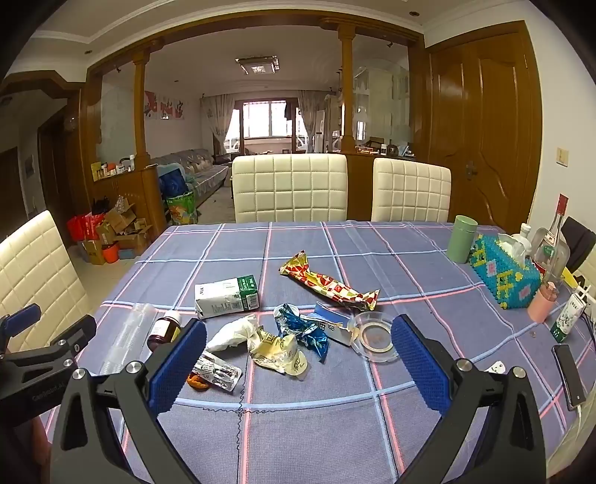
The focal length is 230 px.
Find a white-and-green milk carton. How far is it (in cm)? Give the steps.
Location: (226, 296)
Edges: (223, 280), (229, 314)
Size in the image = sqrt((229 - 223)^2 + (314 - 280)^2) = 35 px
Physical size: about 5.6 cm
Distance from the camera = focal length * physical size / size in the image = 230 * 5.6 / 35 = 36.8 cm
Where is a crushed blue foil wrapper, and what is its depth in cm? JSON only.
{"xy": [302, 329], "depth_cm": 30.8}
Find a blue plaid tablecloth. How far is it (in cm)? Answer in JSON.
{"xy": [298, 427], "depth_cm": 19.6}
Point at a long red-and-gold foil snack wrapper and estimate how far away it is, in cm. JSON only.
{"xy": [329, 287], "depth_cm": 40.7}
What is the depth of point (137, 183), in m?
1.865
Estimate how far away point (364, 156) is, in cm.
187.3
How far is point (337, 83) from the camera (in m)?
4.227
